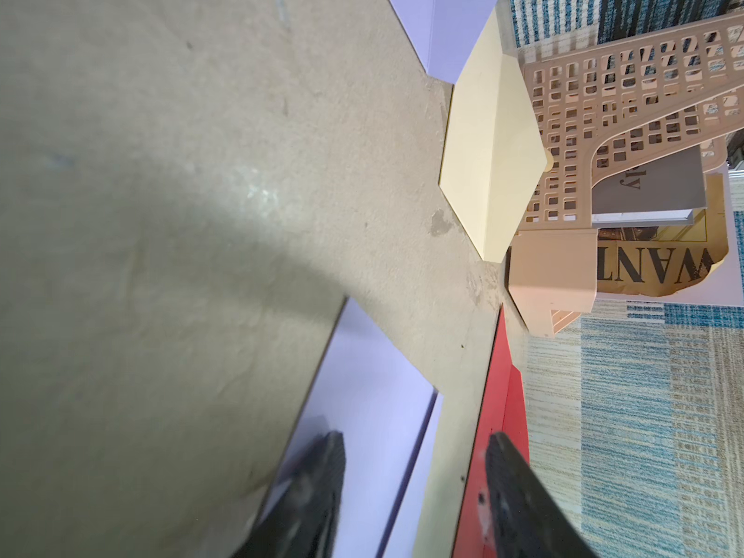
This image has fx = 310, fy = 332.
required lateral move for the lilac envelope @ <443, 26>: right
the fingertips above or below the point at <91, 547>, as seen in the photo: above
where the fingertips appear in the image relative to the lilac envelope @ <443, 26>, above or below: below
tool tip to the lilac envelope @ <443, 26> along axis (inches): 5.4
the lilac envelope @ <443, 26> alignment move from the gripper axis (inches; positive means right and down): 0.5, -4.8
